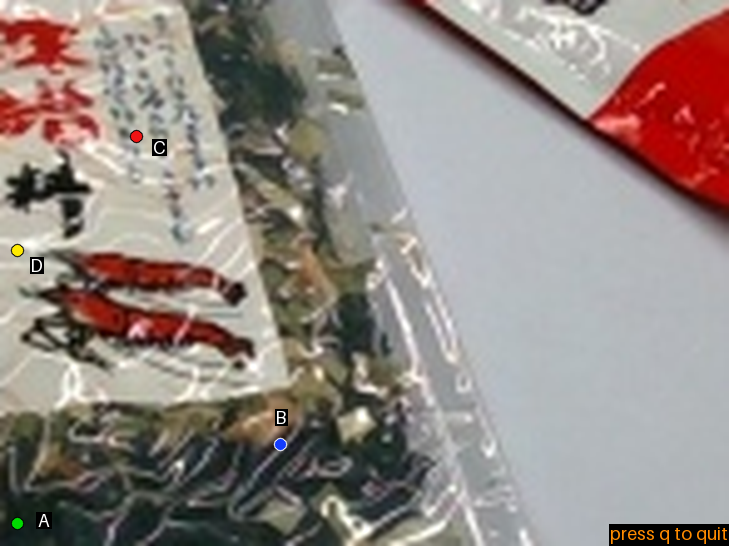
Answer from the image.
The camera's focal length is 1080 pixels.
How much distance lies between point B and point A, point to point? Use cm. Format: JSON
{"estimate_cm": 4.7}
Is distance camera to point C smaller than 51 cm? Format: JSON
{"estimate": true}
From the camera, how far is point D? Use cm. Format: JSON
{"estimate_cm": 20.4}
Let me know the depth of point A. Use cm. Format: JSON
{"estimate_cm": 17.1}
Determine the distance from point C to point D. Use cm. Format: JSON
{"estimate_cm": 4.3}
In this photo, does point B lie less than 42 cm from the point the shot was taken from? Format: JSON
{"estimate": true}
